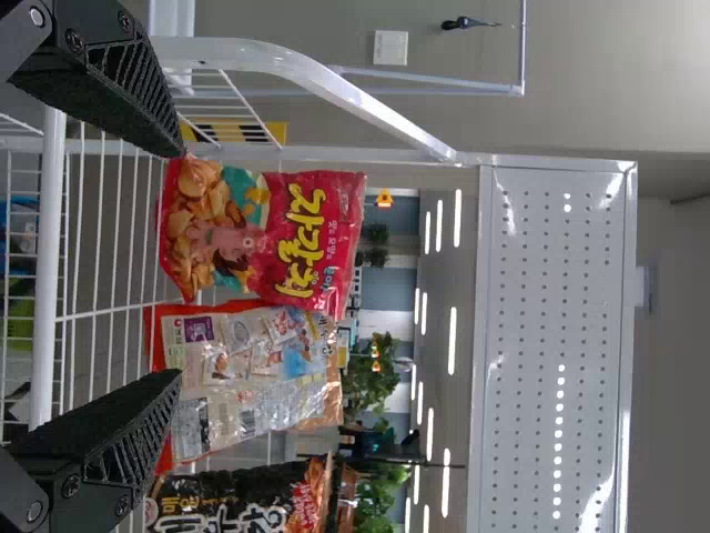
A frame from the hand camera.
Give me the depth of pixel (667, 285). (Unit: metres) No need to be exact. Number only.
2.19
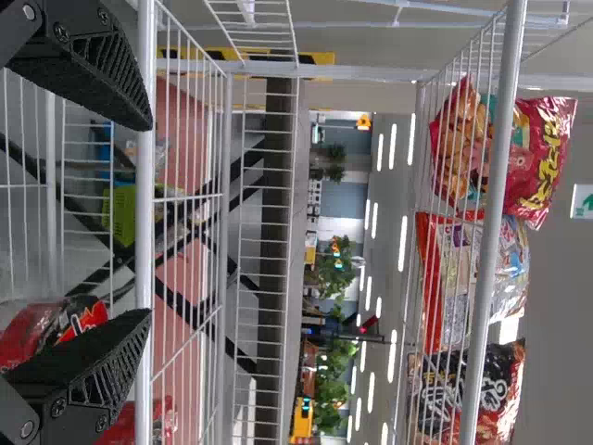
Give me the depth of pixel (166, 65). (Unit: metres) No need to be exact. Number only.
0.51
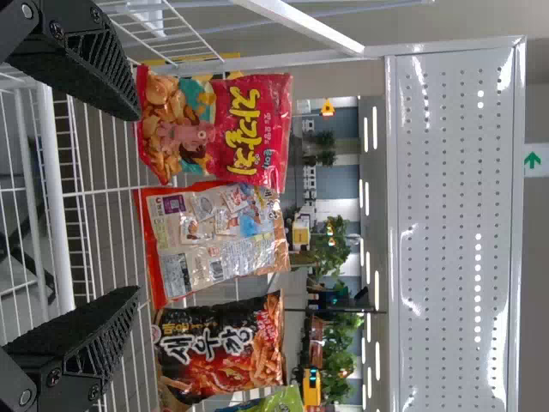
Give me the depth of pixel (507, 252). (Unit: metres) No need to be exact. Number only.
0.50
